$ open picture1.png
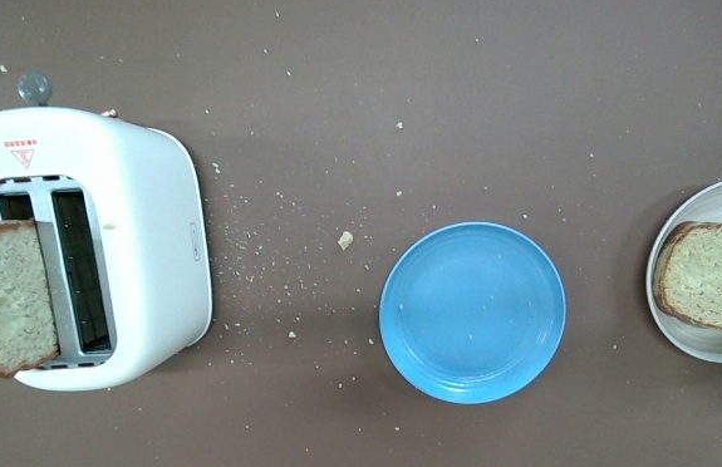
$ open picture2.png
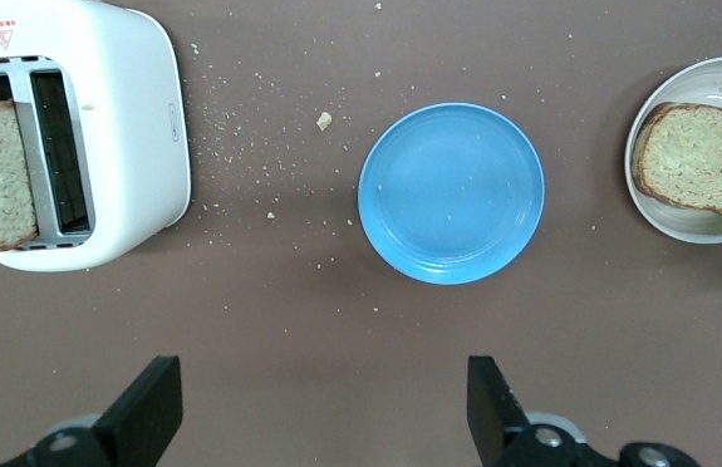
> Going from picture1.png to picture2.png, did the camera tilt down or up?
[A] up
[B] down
[B]
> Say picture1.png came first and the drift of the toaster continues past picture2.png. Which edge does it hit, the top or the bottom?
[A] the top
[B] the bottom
[A]
